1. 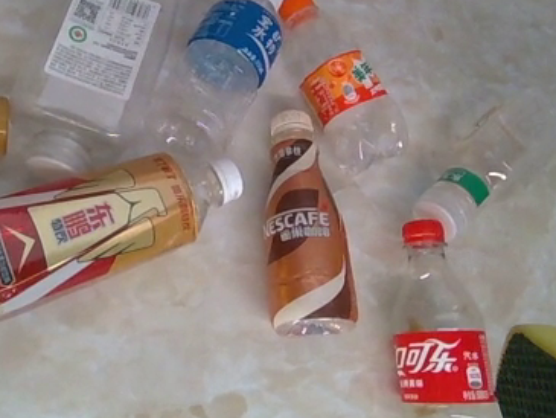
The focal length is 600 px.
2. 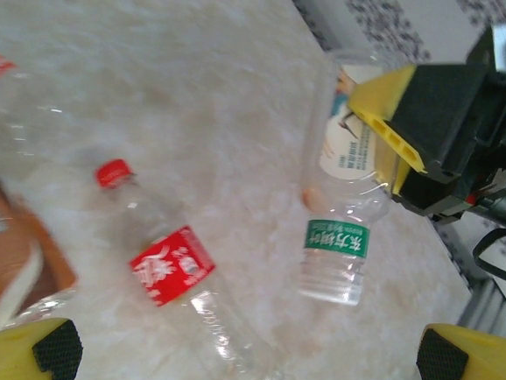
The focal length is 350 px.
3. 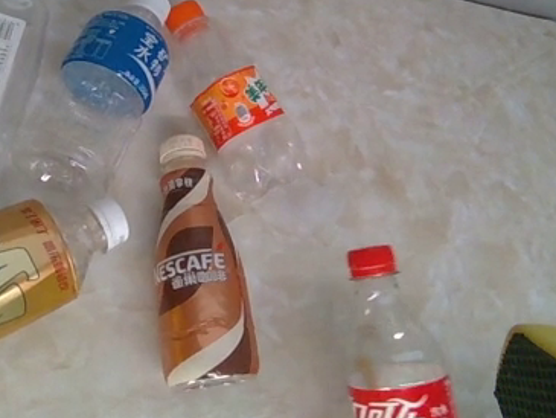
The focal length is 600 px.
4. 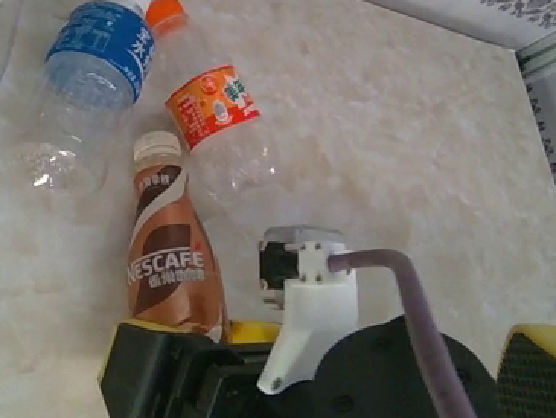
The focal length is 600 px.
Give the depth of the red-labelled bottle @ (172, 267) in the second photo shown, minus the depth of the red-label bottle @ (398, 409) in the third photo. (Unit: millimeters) -77 millimeters
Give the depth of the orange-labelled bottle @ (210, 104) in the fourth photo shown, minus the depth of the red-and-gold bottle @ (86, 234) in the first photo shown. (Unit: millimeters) 61 millimeters
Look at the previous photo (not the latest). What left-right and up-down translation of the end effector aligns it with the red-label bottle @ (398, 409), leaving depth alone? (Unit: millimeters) 117 millimeters right, 229 millimeters down
